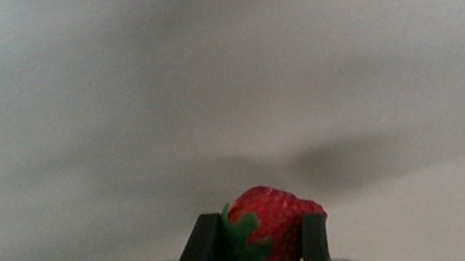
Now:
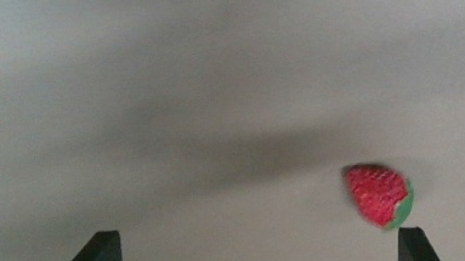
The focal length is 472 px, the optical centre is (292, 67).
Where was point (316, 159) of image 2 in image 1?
out of view
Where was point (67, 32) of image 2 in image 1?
out of view
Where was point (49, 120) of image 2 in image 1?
[302, 103]
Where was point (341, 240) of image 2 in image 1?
out of view
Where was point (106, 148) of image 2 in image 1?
[371, 137]
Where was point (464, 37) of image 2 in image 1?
out of view
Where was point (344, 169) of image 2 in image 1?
out of view
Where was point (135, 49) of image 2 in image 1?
[430, 5]
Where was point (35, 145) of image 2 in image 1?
[281, 135]
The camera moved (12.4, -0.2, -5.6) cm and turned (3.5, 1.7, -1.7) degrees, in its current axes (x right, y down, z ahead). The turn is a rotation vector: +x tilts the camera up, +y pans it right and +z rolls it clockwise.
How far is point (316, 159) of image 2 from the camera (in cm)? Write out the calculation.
Same point in image 1: out of view, so can't triangulate
Depth by eye ≈ 25.3 cm
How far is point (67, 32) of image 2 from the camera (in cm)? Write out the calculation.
Same point in image 1: out of view, so can't triangulate
Depth by eye ≈ 22.8 cm
